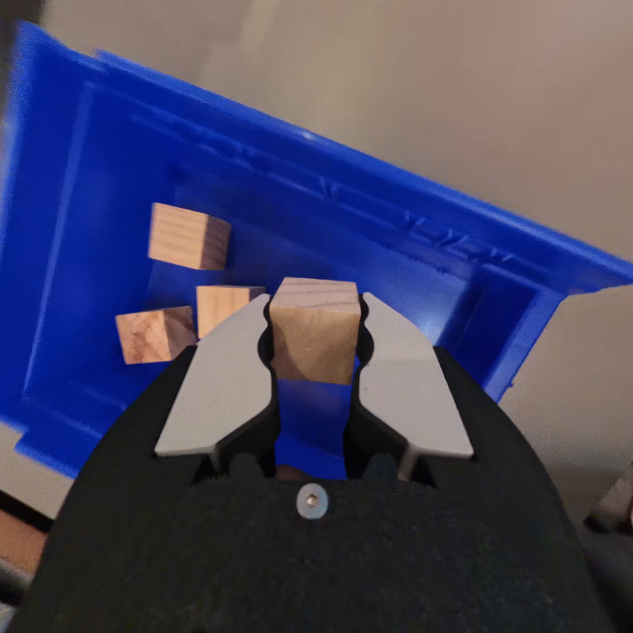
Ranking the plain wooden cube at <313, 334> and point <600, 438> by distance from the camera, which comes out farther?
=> Point <600, 438>
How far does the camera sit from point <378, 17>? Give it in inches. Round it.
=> ~7 inches
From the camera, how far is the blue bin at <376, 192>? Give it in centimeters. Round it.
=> ~13 centimeters
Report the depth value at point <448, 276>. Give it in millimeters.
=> ~206 millimeters
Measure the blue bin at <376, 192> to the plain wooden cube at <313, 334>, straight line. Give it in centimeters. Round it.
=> ~7 centimeters
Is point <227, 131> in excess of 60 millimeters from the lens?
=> Yes
